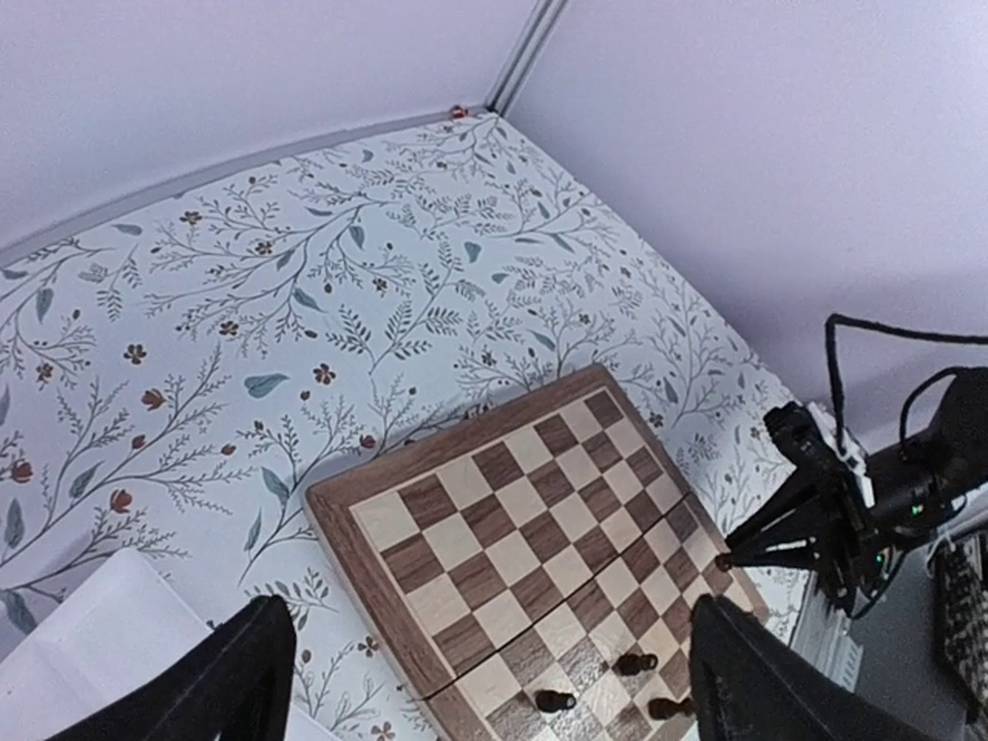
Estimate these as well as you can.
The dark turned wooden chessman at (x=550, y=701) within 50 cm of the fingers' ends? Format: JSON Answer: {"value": true}
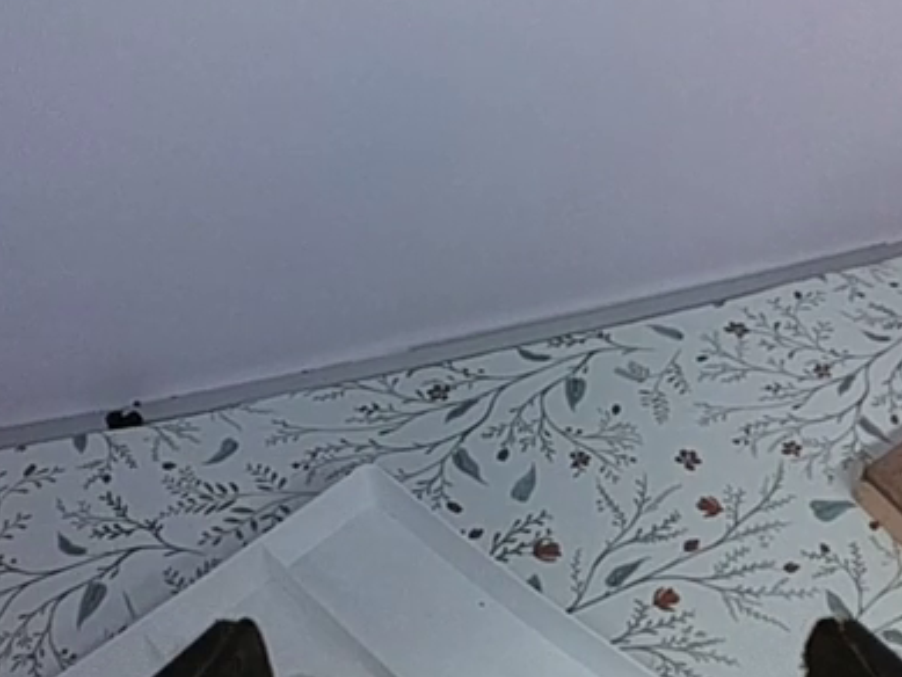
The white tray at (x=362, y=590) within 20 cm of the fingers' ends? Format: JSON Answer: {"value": false}
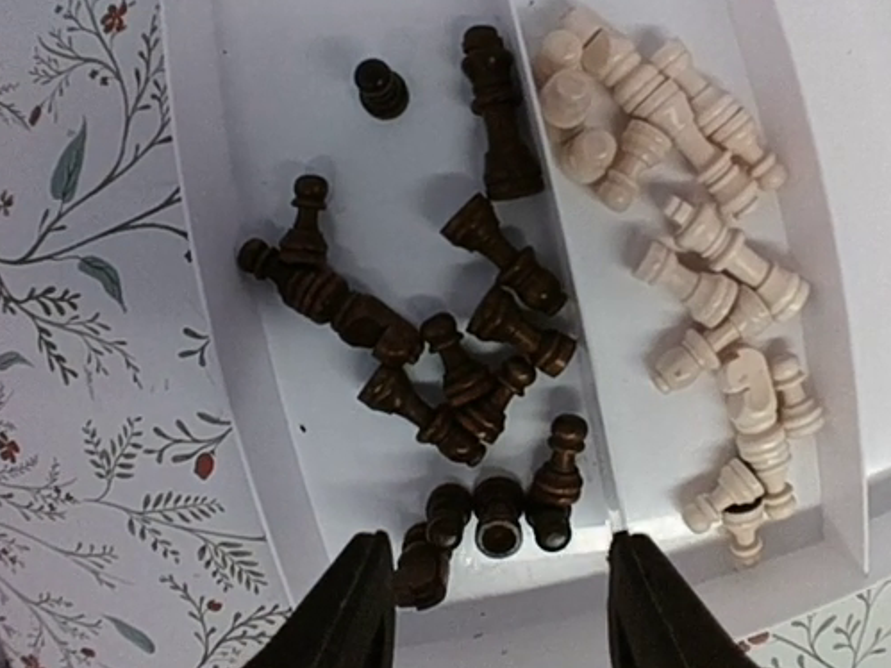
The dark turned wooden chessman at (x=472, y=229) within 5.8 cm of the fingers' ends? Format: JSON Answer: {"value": false}
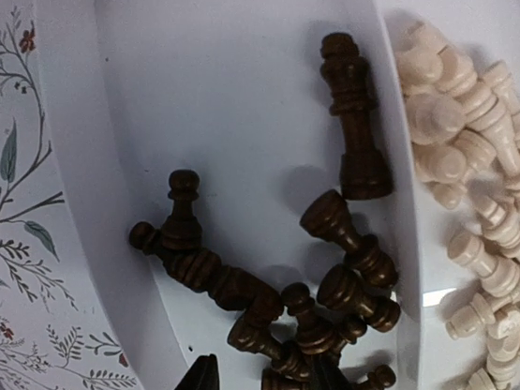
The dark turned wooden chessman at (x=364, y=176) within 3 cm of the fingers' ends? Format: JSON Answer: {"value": false}
